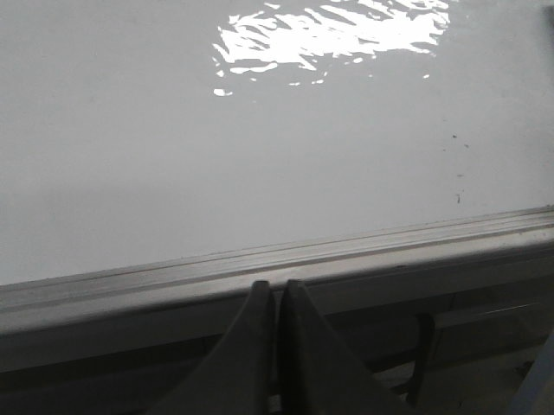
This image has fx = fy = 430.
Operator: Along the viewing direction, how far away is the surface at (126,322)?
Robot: 0.176 m
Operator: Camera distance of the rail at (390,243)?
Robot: 0.206 m
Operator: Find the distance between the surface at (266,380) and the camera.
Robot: 0.070 m
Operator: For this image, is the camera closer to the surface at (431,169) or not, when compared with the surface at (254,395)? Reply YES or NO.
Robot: NO
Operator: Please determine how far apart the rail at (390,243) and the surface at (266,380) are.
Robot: 0.147 m
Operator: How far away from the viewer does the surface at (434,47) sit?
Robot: 0.227 m
